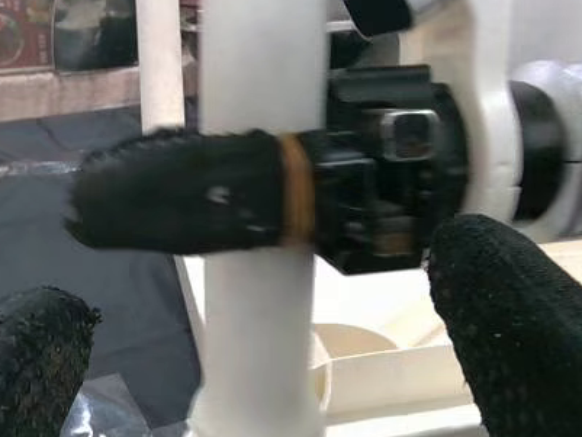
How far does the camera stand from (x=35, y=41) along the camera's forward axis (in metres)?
1.067

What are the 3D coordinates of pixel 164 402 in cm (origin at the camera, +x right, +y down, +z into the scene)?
(-6.5, 9.4, 29.1)

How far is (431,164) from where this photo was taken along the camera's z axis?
154 millimetres

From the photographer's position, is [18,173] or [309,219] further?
[18,173]

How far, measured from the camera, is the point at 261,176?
5.49 inches

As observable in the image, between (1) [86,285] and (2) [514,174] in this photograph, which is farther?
(1) [86,285]

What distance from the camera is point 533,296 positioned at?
3.05 inches

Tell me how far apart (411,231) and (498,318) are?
7.6cm

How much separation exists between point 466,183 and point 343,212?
0.125ft

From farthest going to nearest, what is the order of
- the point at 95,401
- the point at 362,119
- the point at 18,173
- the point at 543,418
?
the point at 18,173, the point at 95,401, the point at 362,119, the point at 543,418

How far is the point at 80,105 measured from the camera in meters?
1.116

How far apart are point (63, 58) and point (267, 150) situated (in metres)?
1.067

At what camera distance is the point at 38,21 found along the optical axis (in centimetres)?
105.7

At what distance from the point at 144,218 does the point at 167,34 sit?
30.0cm

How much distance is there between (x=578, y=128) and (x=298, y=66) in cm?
8.6

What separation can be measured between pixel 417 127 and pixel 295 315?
0.241 feet

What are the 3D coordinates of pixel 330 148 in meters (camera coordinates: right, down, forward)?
(0.009, -0.017, 0.148)

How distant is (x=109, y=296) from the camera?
37.8 centimetres

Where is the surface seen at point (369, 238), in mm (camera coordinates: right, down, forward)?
(19, 5, 153)

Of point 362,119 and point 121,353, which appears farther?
point 121,353

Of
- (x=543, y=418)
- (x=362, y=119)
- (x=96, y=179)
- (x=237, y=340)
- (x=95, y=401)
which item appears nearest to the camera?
(x=543, y=418)

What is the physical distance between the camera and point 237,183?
0.137 metres

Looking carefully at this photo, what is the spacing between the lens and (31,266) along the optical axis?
16.07 inches
